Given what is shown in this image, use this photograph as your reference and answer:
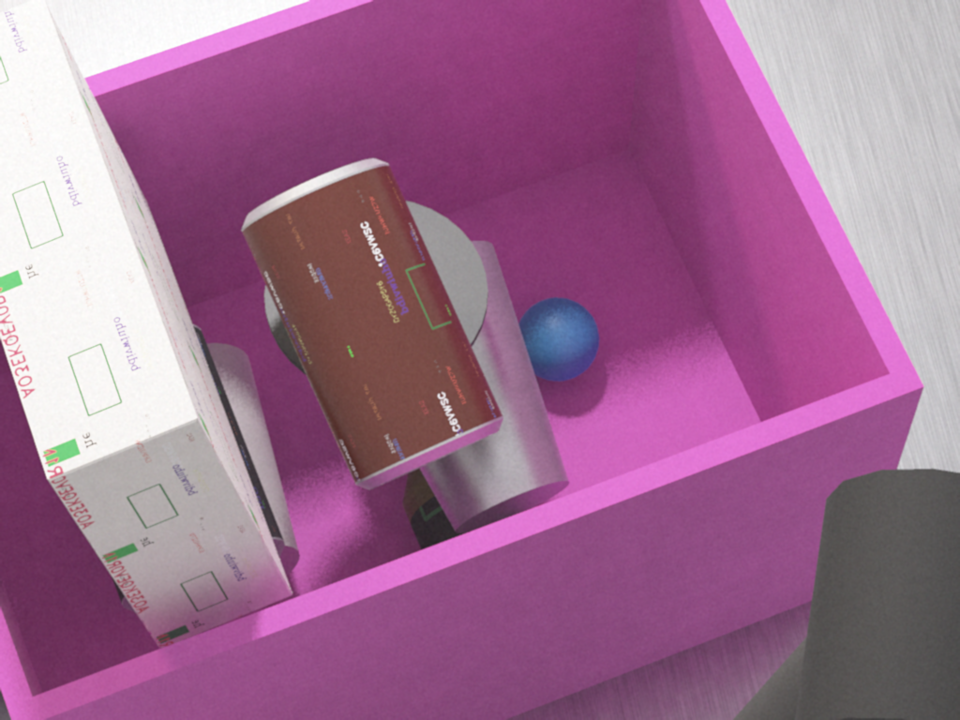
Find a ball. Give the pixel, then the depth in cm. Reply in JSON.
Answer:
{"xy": [560, 338], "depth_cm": 138.5}

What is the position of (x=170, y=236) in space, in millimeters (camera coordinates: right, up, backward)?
(-143, 57, -1366)

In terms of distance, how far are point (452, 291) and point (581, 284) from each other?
18.7 centimetres

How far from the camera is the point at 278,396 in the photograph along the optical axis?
55.69 inches

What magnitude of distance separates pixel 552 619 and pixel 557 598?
2.4 centimetres

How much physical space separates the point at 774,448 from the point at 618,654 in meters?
0.193

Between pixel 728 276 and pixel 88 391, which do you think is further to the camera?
pixel 728 276

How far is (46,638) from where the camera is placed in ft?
4.472

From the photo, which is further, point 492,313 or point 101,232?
point 492,313

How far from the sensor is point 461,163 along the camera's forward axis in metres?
1.415

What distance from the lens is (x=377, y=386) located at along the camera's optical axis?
1176 mm

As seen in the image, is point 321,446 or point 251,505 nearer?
point 251,505

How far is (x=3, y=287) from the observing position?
109.2 cm

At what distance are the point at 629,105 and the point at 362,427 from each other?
12.37 inches

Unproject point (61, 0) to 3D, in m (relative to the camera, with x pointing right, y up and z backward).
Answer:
(-0.214, 0.184, -1.511)

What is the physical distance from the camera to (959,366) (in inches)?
56.07

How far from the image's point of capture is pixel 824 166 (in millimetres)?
1470

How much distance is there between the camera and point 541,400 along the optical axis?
131.0 centimetres

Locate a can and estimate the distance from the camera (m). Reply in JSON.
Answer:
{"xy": [371, 322], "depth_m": 1.176}
